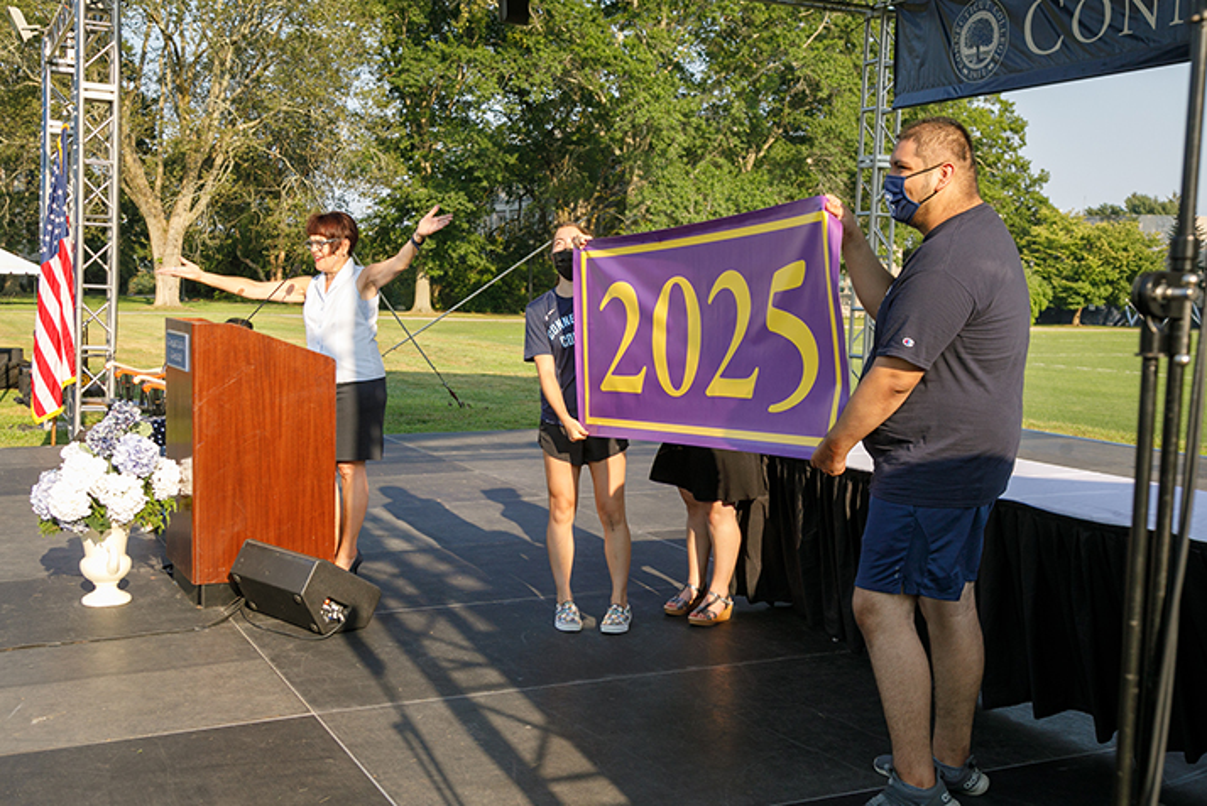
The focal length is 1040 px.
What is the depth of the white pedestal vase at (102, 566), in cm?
500.0
